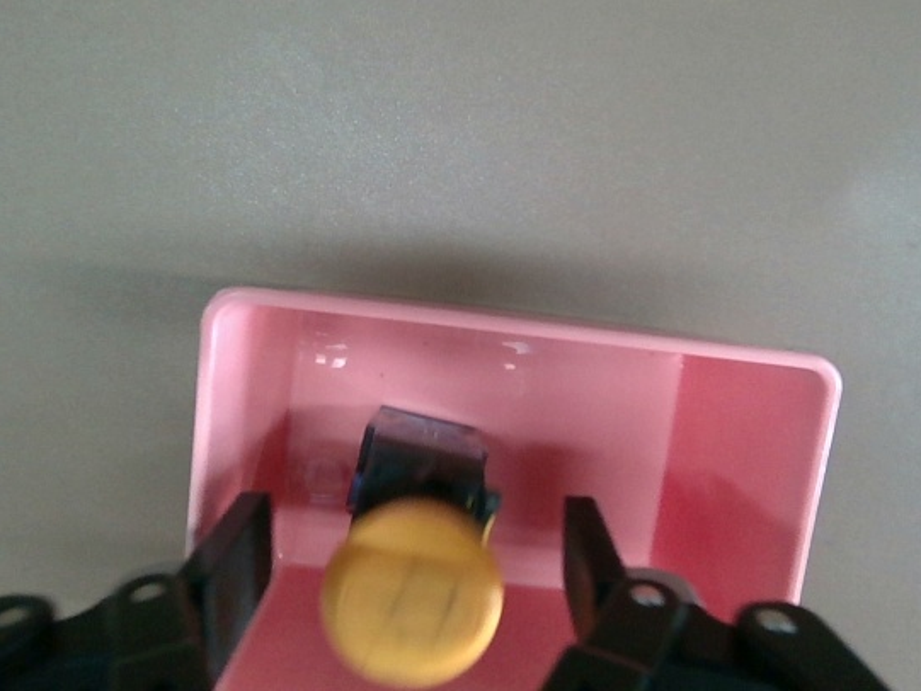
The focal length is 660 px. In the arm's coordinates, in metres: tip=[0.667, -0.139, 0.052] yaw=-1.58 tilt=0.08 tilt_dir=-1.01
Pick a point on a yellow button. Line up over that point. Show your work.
Yellow button: at (412, 591)
Going straight down, the gripper lands at: (422, 524)
Error right in the picture: about -0.003 m
Error up in the picture: about -0.001 m
Picture right, in the arm's axes = (cos(yaw), sin(yaw)) = (cos(-1.58), sin(-1.58)) = (-0.009, -1.000)
Picture up, in the arm's axes = (-sin(yaw), cos(yaw)) = (1.000, -0.009)
Move = error right * picture right + error up * picture up = -0.003 * (-0.009, -1.000) + (-0.001) * (1.000, -0.009) = (-0.001, 0.003) m
Goal = tip + move = (0.667, -0.139) + (-0.001, 0.003) = (0.666, -0.136) m
Distance to move = sqrt((-0.001)^2 + 0.003^2) = 0.003 m
Lined up already (within 0.02 m)? 0.003 < 0.02, so yes
